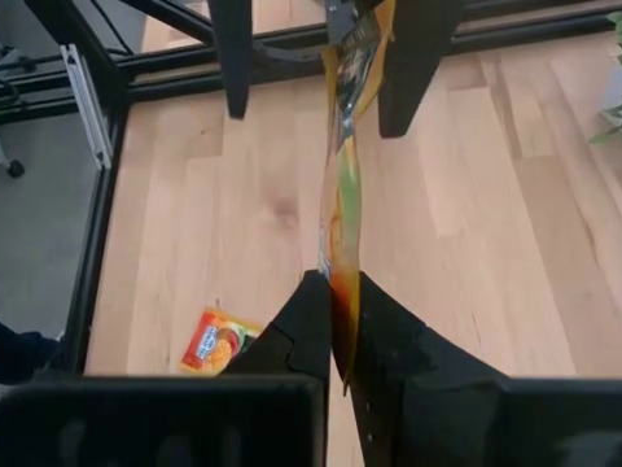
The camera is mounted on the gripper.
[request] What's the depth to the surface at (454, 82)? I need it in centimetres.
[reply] About 52.1 centimeters
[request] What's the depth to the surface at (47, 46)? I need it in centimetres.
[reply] About 194.1 centimeters
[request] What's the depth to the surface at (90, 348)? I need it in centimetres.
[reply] About 43.9 centimeters
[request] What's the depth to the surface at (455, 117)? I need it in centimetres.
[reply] About 49.9 centimeters
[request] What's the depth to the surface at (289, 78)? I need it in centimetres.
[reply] About 55.8 centimeters
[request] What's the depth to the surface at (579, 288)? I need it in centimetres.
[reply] About 40.1 centimeters
